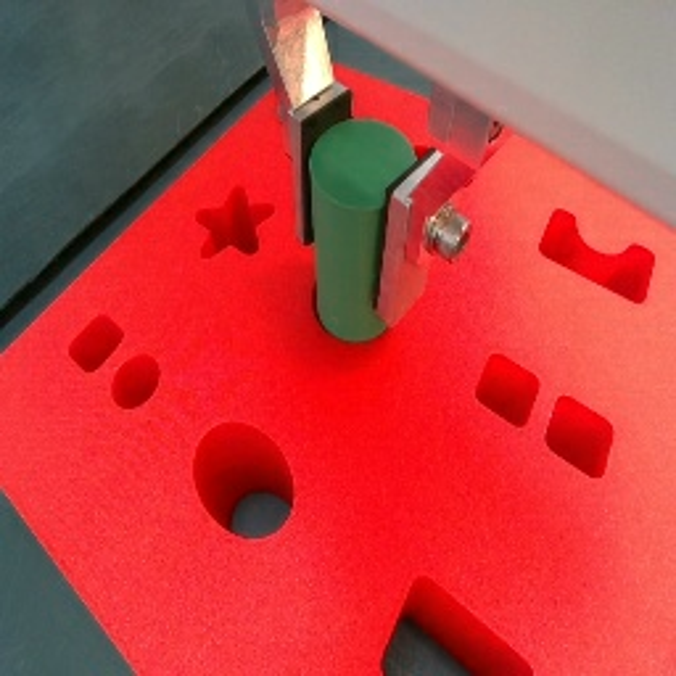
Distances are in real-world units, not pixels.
The direct distance between the point at x=238, y=613 and the point at x=157, y=495 works out to 4.1 centimetres.
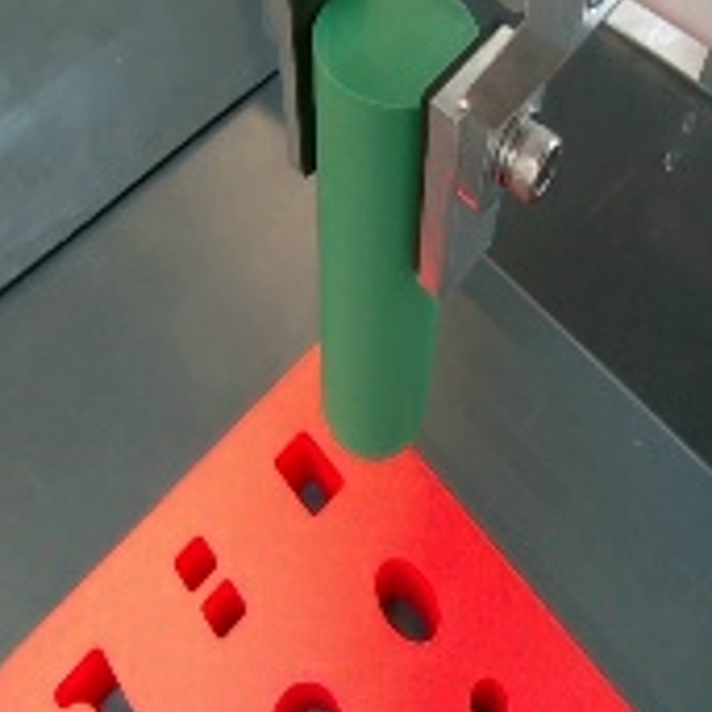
The direct distance between the point at x=597, y=410 and the point at x=256, y=564 works out to 23.8 centimetres.
